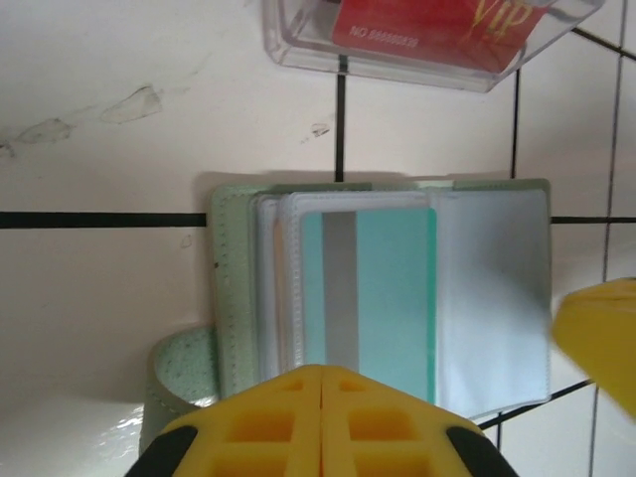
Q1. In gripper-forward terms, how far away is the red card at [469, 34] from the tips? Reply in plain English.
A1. The gripper's remaining advance to be level with the red card at [469, 34] is 0.087 meters.

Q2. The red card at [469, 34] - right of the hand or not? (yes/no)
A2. yes

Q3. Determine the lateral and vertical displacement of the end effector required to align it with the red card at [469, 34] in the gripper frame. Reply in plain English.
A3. In the gripper's frame, pointing the fingers straight at the red card at [469, 34] calls for a shift of 0.052 meters to the right and 0.076 meters up.

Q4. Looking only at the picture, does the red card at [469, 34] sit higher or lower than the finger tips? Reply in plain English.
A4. The red card at [469, 34] is higher in the picture.

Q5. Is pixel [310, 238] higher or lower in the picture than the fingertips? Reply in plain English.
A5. Pixel [310, 238] is higher in the picture.

